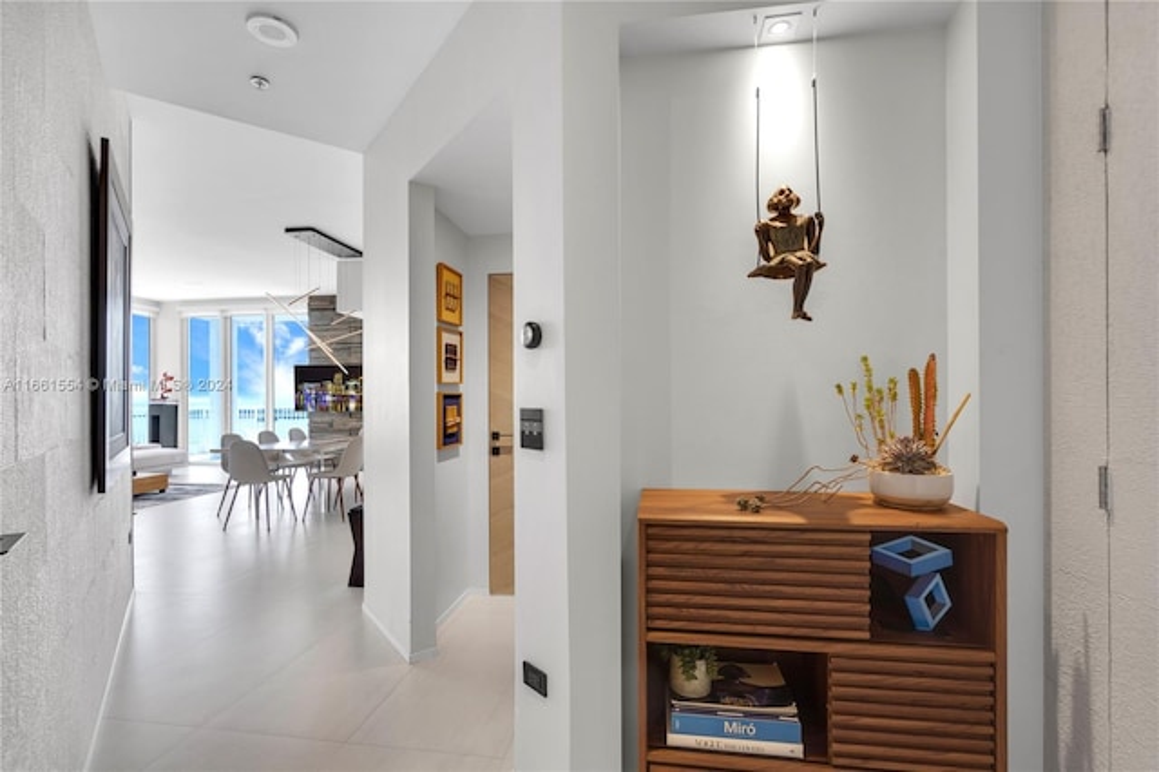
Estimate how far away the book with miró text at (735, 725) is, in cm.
160.5
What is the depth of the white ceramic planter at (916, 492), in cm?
154.5
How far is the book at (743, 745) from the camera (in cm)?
159.5
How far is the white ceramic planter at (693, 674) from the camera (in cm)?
167.6
